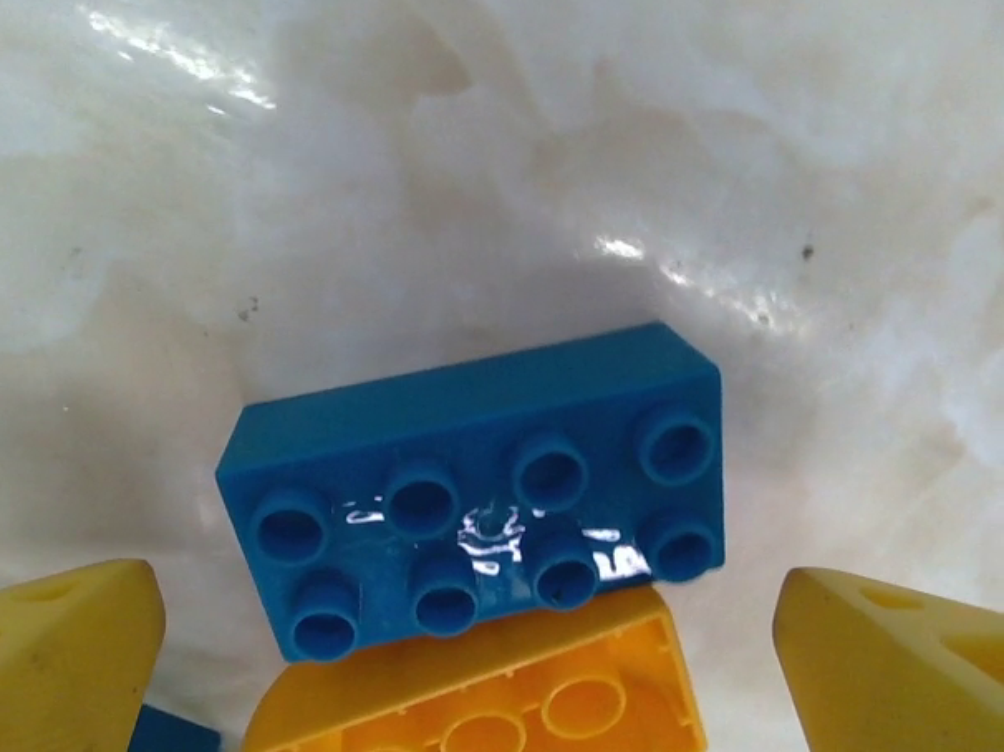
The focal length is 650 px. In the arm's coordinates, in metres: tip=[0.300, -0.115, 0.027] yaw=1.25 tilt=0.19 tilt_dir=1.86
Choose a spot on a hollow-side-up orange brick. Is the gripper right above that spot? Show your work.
Hollow-side-up orange brick: pixel (492, 711)
Going straight down, the gripper lands at: (468, 597)
Gap right in the image ≈ 0.003 m
Gap up in the image ≈ -0.017 m
Image right, in the arm's axes = (cos(yaw), sin(yaw)) = (cos(1.25), sin(1.25)) = (0.315, 0.949)
Image up, in the arm's axes = (-sin(yaw), cos(yaw)) = (-0.949, 0.315)
Move = gap right * image right + gap up * image up = 0.003 * (0.315, 0.949) + (-0.017) * (-0.949, 0.315) = (0.017, -0.003) m
Target = tip + move = (0.300, -0.115) + (0.017, -0.003) = (0.317, -0.118) m
Length of the move = sqrt(0.017^2 + (-0.003)^2) = 0.017 m
Lined up (within 0.02 m)? 0.017 < 0.02, so yes
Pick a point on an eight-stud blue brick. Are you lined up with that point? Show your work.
Eight-stud blue brick: pixel (474, 486)
Going straight down, the gripper lands at: (468, 597)
Gap right in the image ≈ 0.001 m
Gap up in the image ≈ 0.020 m
Image right, in the arm's axes = (cos(yaw), sin(yaw)) = (cos(1.25), sin(1.25)) = (0.315, 0.949)
Image up, in the arm's axes = (-sin(yaw), cos(yaw)) = (-0.949, 0.315)
Move = gap right * image right + gap up * image up = 0.001 * (0.315, 0.949) + 0.020 * (-0.949, 0.315) = (-0.019, 0.007) m
Target = tip + move = (0.300, -0.115) + (-0.019, 0.007) = (0.281, -0.108) m
Length of the move = sqrt((-0.019)^2 + 0.007^2) = 0.02025 m
Lined up (within 0.02 m)? 0.02025 >= 0.02, so no
